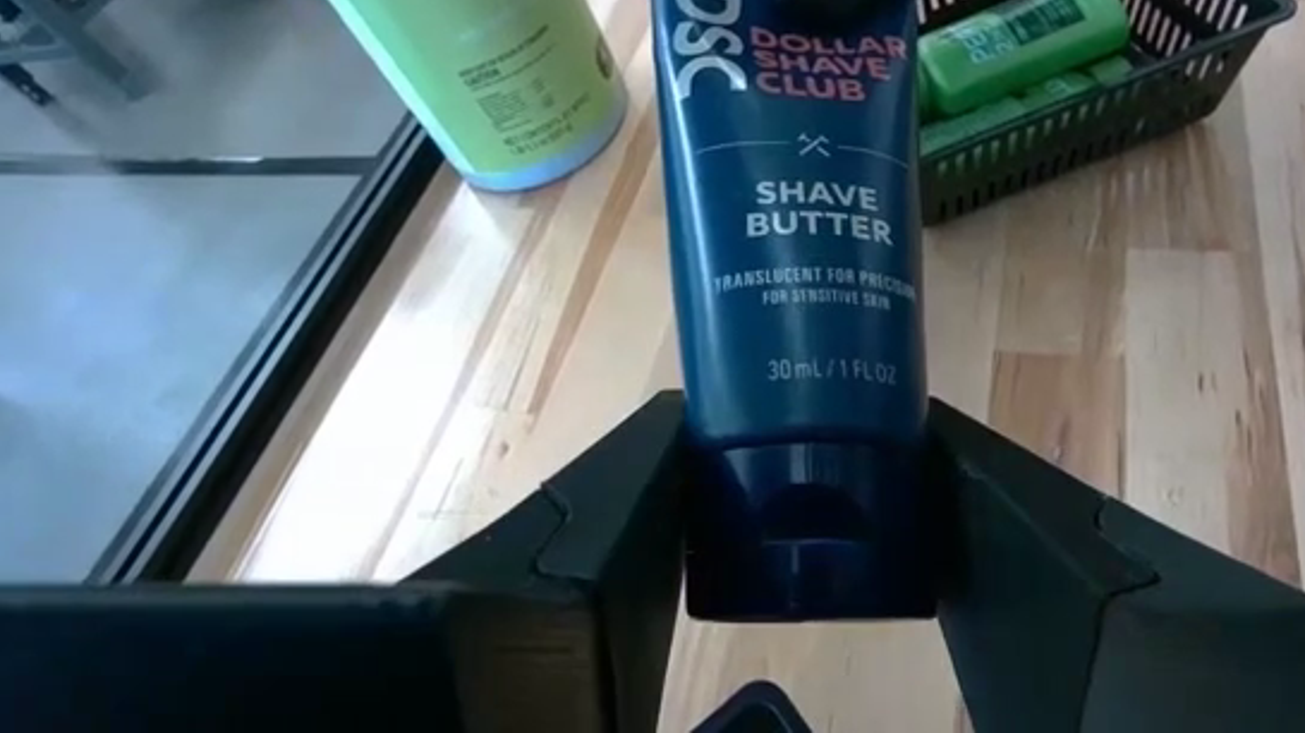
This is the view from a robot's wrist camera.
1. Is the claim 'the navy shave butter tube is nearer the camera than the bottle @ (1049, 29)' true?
yes
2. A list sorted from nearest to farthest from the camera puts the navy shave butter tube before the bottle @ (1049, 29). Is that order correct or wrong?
correct
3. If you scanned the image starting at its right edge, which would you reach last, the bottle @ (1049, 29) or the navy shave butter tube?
the navy shave butter tube
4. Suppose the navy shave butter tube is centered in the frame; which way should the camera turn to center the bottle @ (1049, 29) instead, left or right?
right
